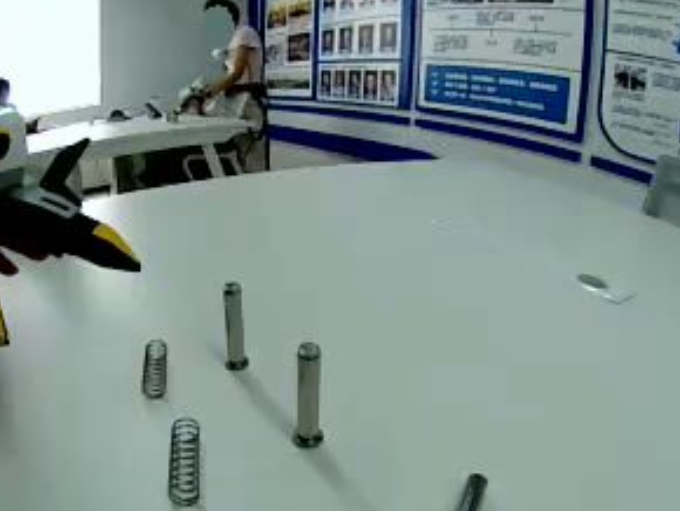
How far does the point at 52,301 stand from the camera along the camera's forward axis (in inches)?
16.20

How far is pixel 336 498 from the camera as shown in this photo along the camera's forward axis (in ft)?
0.708

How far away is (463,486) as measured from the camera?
224 mm

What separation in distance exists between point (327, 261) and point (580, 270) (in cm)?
30.1

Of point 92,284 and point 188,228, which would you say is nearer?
point 92,284

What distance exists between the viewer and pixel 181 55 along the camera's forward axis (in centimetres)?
415.8

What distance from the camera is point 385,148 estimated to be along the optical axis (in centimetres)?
334.1

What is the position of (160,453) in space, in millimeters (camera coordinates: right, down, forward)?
(-97, 103, 237)

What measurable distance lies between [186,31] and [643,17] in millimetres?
3720

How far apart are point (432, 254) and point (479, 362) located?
0.229 metres

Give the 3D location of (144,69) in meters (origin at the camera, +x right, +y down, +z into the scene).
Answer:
(-1.709, -1.737, 3.998)

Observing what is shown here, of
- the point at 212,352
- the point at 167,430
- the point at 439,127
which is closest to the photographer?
the point at 167,430

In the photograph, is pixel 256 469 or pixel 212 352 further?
pixel 212 352

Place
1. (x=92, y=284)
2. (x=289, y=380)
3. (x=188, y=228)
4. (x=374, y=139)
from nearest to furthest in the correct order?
(x=289, y=380), (x=92, y=284), (x=188, y=228), (x=374, y=139)

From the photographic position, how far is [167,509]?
0.200 meters

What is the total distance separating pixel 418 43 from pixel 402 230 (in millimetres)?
2650

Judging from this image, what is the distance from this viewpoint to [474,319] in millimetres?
404

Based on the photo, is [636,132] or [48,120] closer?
[636,132]

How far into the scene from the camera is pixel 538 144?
238.7 cm

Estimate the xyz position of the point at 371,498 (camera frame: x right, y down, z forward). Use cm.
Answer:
(1.6, 11.5, 21.7)

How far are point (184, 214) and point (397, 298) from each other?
15.02 inches

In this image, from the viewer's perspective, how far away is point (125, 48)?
3848 mm

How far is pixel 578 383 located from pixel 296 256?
0.313 meters
